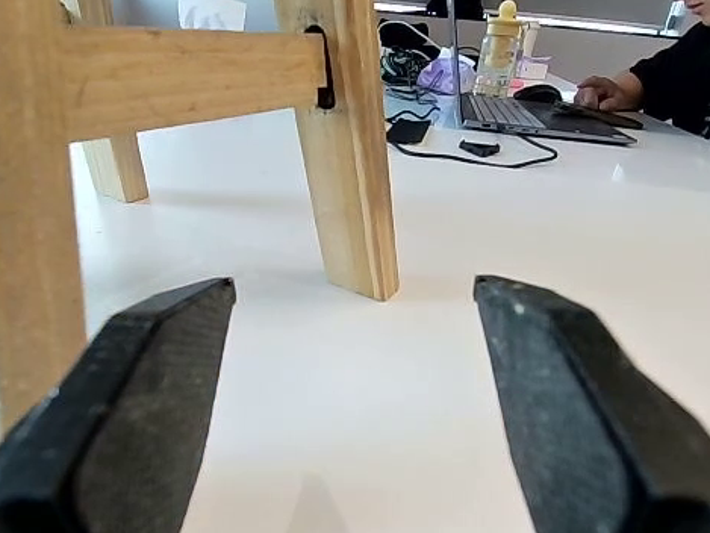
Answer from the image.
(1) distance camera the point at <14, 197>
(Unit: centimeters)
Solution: 9.0 centimeters
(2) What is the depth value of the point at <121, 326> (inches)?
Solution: 2.8 inches
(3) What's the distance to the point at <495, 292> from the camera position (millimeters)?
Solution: 92 millimeters
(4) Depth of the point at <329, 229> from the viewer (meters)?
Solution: 0.228 meters
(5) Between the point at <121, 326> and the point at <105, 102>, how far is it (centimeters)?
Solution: 7.3 centimeters
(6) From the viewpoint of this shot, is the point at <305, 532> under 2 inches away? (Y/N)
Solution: N
